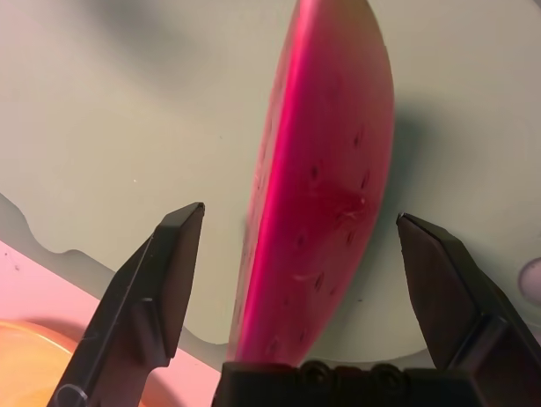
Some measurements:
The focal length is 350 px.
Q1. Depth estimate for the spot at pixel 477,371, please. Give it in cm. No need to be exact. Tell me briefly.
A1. About 8 cm.

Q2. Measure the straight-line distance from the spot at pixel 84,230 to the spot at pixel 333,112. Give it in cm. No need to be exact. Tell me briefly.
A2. The distance is about 17 cm.

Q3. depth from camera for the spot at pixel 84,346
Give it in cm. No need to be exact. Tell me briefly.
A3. Estimated at 7 cm.

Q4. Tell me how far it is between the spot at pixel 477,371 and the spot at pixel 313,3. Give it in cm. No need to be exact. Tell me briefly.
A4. Estimated: 9 cm.

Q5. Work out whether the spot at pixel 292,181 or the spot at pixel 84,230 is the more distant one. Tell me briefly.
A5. The spot at pixel 84,230 is the more distant one.

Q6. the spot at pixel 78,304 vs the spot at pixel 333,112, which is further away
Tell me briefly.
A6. The more distant is the spot at pixel 78,304.

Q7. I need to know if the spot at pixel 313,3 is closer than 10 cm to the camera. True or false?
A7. True.

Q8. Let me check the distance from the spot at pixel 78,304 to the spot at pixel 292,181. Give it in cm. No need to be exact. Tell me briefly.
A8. It comes to 19 cm.

